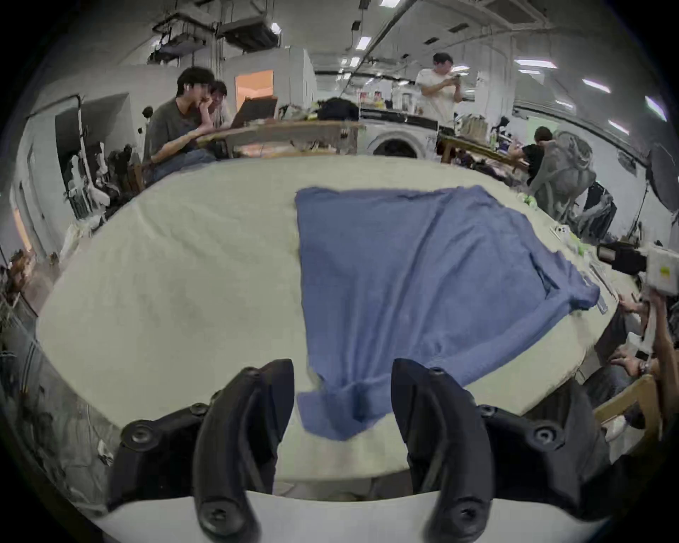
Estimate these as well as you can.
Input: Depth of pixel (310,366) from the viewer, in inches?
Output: 6.6 in.
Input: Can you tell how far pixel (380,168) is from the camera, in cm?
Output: 69.3 cm.
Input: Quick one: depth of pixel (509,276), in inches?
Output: 10.2 in.
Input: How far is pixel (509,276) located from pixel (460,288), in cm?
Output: 12.5 cm.
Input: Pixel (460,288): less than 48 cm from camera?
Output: Yes.
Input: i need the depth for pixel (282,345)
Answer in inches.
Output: 7.1 in.
